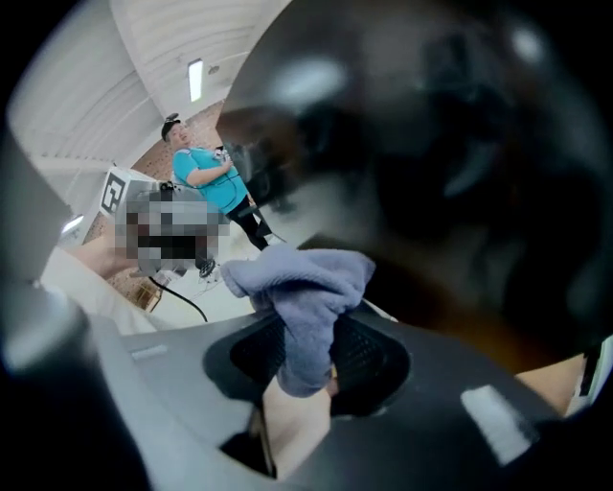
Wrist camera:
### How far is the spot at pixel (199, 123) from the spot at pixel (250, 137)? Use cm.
About 378.0 centimeters

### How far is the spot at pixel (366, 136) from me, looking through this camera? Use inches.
About 2.9 inches

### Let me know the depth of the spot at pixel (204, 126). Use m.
About 2.191 meters

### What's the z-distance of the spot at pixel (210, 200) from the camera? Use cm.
About 103.1 centimeters

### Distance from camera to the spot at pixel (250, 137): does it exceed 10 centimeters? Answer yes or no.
Yes

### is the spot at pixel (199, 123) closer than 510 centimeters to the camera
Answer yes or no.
Yes

